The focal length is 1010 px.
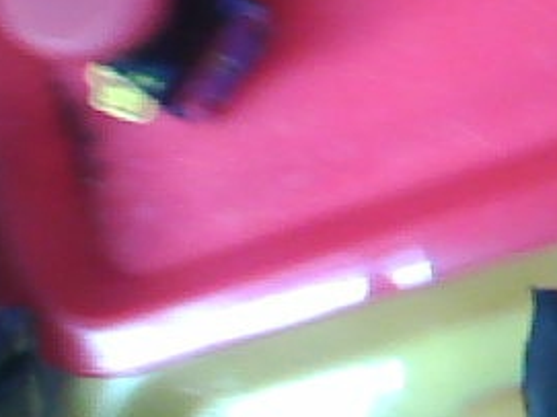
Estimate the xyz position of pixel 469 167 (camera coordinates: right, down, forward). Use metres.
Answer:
(0.048, -0.010, 0.254)

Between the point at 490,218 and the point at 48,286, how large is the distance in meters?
0.11

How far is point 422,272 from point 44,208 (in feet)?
0.33

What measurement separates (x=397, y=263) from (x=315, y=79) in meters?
0.06

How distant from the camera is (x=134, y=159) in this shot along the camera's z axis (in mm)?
278

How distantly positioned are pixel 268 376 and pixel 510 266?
68mm

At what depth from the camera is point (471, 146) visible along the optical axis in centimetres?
25.5

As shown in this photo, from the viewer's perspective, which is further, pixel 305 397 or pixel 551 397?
pixel 305 397

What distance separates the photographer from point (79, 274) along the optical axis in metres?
0.26

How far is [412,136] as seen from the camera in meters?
0.26

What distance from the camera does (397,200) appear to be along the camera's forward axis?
0.831 ft

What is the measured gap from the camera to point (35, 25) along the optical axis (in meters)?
0.20

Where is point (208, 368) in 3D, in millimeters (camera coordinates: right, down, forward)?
(-18, 40, 260)

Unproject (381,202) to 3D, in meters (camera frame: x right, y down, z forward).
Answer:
(0.026, -0.002, 0.259)

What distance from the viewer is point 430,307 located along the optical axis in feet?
0.82

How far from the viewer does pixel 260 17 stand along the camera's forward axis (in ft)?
0.84

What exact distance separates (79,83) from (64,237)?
0.04 meters

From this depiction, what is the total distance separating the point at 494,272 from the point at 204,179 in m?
0.08

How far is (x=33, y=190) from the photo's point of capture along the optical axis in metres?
0.27
